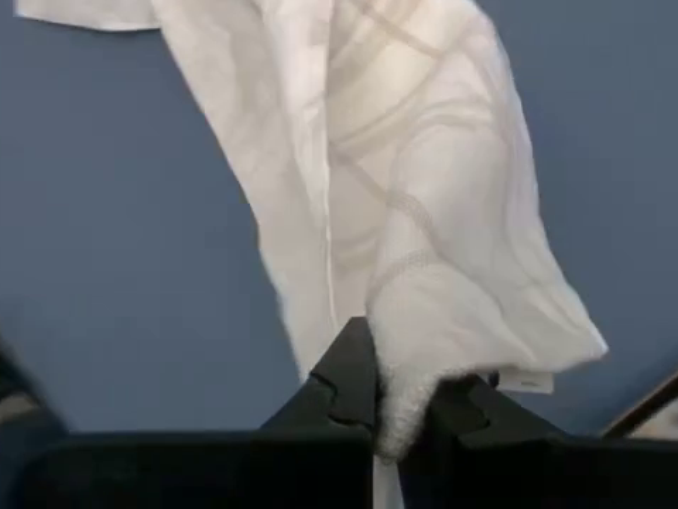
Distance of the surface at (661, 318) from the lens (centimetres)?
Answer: Depth: 31.6 cm.
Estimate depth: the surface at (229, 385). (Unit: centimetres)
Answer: 42.1 cm.
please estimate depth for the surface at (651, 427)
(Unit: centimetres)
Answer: Roughly 30.8 cm from the viewpoint.
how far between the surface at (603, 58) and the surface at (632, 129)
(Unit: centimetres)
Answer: It comes to 5.3 cm.
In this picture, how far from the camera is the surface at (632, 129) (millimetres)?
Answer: Depth: 316 mm.
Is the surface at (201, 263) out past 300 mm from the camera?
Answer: yes
